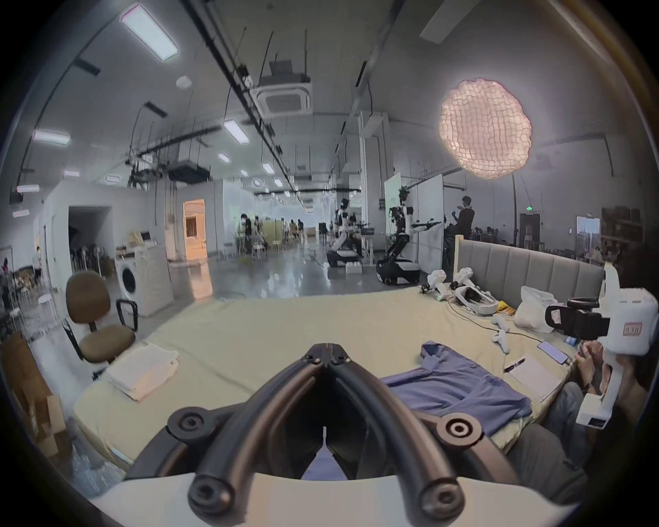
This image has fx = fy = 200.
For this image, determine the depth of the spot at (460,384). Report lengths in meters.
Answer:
Around 0.413m.
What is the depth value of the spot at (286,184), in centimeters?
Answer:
Around 737.7cm.
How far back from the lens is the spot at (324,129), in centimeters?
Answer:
Around 642.1cm.
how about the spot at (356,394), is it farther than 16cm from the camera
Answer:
No.
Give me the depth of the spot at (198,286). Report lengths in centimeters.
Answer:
Around 309.9cm.
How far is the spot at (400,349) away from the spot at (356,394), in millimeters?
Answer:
Around 691mm.
